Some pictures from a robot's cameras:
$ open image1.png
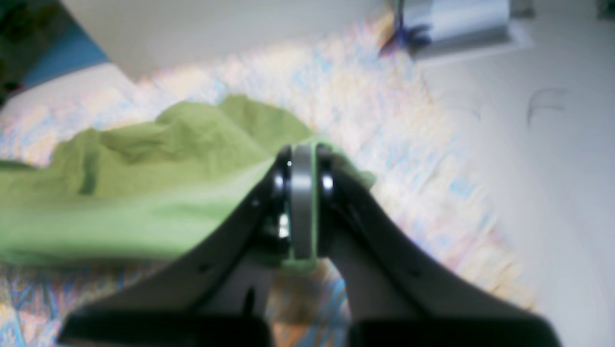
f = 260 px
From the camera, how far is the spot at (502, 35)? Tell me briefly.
Close to 44.9 cm.
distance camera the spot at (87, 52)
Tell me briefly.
77.3 cm from the camera.
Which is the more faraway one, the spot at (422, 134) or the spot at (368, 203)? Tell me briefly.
Farther: the spot at (422, 134)
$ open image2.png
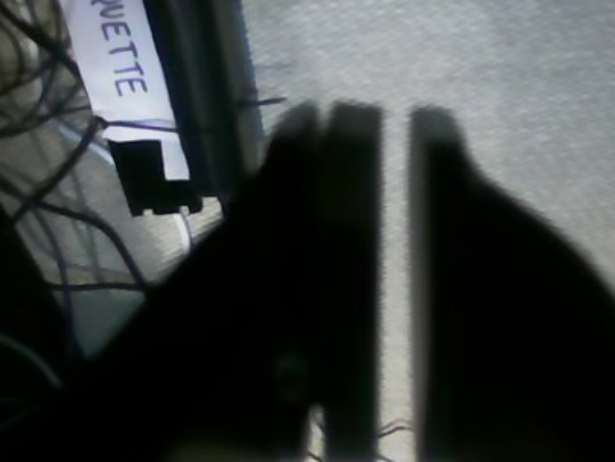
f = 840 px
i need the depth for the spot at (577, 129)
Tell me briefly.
Close to 66.6 cm.
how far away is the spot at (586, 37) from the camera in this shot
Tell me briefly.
About 61.6 cm.
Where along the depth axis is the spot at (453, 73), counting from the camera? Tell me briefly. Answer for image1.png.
Somewhere near 42.2 cm.
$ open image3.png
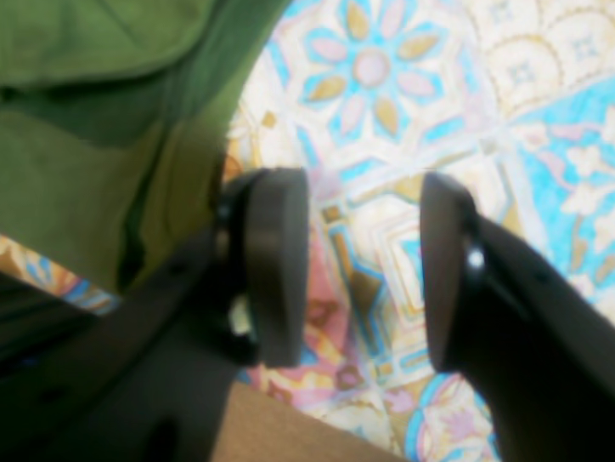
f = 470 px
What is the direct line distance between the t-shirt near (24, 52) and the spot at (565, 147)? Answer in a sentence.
The distance is about 23.5 cm.
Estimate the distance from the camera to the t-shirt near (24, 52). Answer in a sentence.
The depth is 21.2 cm.
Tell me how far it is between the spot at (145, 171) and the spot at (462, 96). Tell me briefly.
approx 14.4 cm
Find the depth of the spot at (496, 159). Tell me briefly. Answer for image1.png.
About 32.6 cm.
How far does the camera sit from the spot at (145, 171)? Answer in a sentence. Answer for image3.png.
I'd say 21.8 cm.
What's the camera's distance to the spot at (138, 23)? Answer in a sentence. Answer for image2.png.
I'd say 58.4 cm.
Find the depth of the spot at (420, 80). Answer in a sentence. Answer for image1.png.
The spot at (420, 80) sits about 42.7 cm away.
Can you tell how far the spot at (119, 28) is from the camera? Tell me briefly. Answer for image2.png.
Around 58.9 cm.
